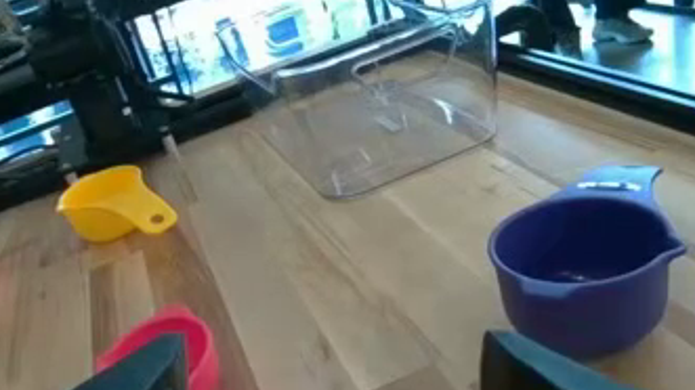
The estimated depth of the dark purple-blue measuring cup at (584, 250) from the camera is 334 millimeters.
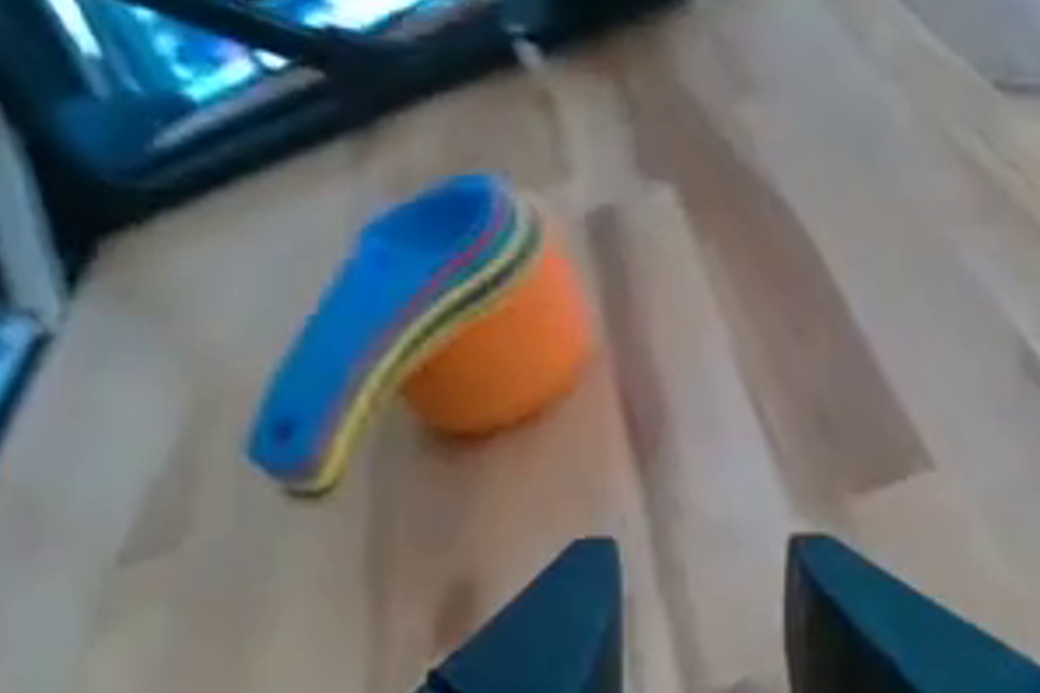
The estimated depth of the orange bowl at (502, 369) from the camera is 404 millimeters.
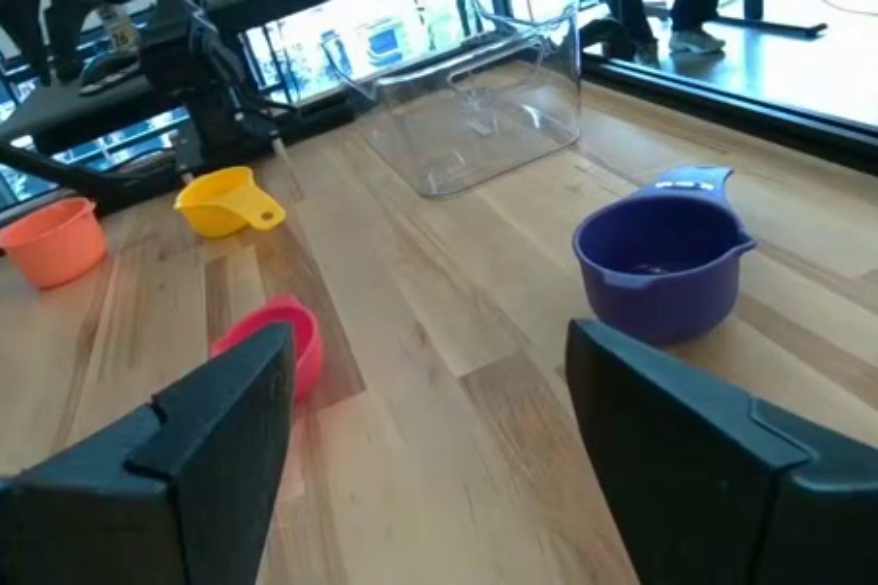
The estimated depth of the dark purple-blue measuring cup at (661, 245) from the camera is 334 millimeters.
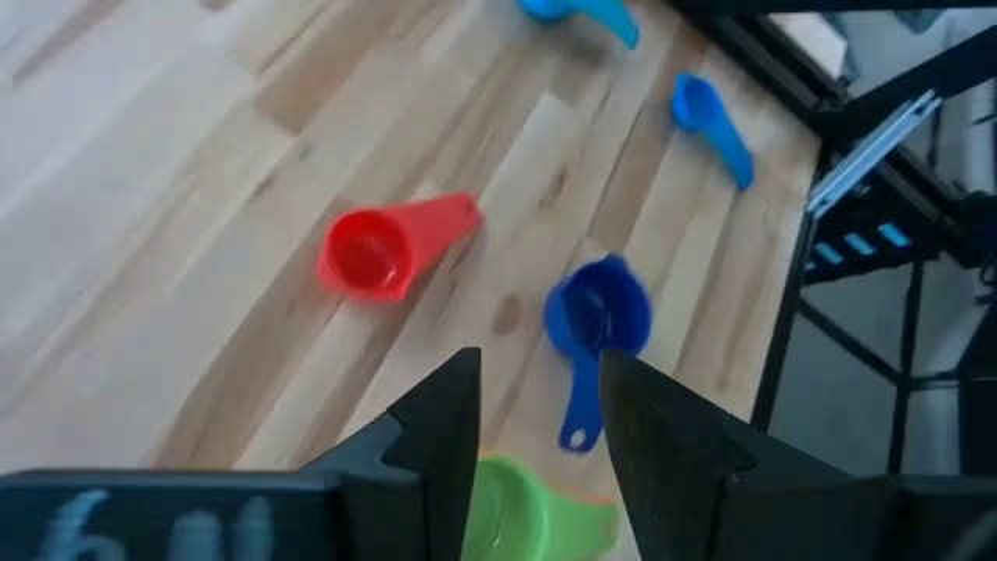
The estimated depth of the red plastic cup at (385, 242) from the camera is 349 millimeters.
